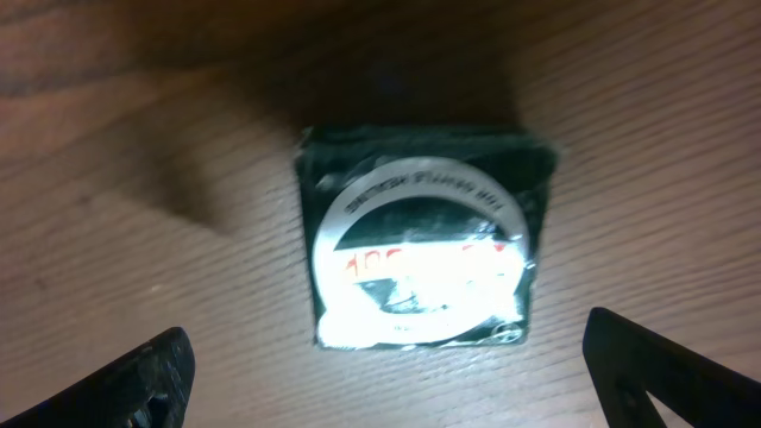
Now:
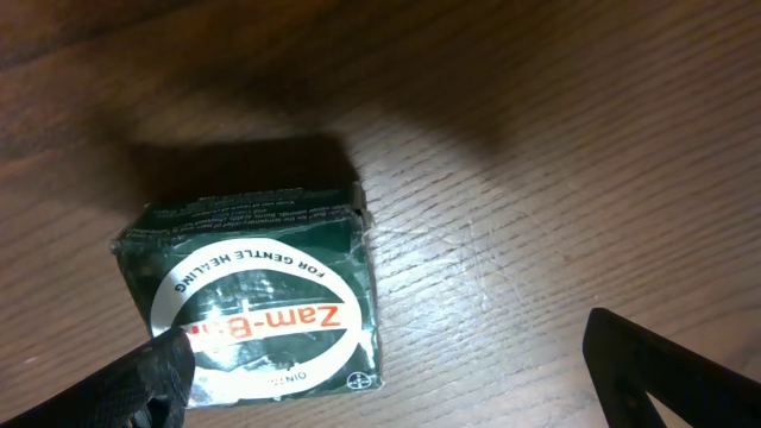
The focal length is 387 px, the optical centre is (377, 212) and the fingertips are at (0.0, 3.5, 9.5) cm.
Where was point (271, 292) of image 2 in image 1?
[437, 223]
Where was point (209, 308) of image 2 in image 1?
[373, 234]
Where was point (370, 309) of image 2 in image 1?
[535, 253]
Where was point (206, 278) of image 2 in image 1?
[378, 200]
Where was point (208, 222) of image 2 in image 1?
[396, 138]
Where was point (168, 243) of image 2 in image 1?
[357, 153]
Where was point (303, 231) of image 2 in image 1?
[494, 154]
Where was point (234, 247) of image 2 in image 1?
[418, 167]
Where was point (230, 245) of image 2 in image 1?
[414, 164]
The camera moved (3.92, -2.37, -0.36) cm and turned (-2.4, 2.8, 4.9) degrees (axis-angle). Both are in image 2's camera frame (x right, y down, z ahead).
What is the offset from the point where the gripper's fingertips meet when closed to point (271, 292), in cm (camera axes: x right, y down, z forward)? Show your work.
In image 1: (437, 223)
Lens distortion: small
With the camera's turn undone = (437, 223) rotated by (2.4, -2.8, -4.9) degrees = (418, 202)
Shift in x = 418 − 271 = 147 px
Pixels from centre = 418 − 377 = 41 px
Depth = (focal length × move right − pixels from centre × move ahead) / shift = (387 × 3.92 − 41 × (-0.36)) / 147 = (1517.04 − (-14.76)) / 147 = 1531.8 / 147 = 10.4 cm
Right of the camera = (x − centre x) × depth / focal length = (271 − 377) × 10.4 / 387 = -2.8 cm
Down from the camera = (y − centre y) × depth / focal length = (292 − 212) × 10.4 / 387 = 2.1 cm
Offset = (right, down, depth) − fingertips = (-2.8, 2.1, 10.4) − (0.0, 3.5, 9.5) = (-2.8, -1.4, 0.9) cm
Between the fingers? maybe
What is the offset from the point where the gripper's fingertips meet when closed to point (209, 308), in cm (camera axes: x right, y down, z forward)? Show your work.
In image 1: (373, 234)
Lens distortion: small
With the camera's turn undone = (373, 234) rotated by (2.4, -2.8, -4.9) degrees = (355, 219)
Shift in x = 355 − 209 = 146 px
Pixels from centre = 355 − 377 = -22 px
Depth = (focal length × move right − pixels from centre × move ahead) / shift = (387 × 3.92 − (-22) × (-0.36)) / 146 = (1517.04 − 7.92) / 146 = 1509.12 / 146 = 10.3 cm
Right of the camera = (x − centre x) × depth / focal length = (209 − 377) × 10.3 / 387 = -4.5 cm
Down from the camera = (y − centre y) × depth / focal length = (308 − 212) × 10.3 / 387 = 2.6 cm
Offset = (right, down, depth) − fingertips = (-4.5, 2.6, 10.3) − (0.0, 3.5, 9.5) = (-4.5, -0.9, 0.8) cm
Between the fingers? maybe
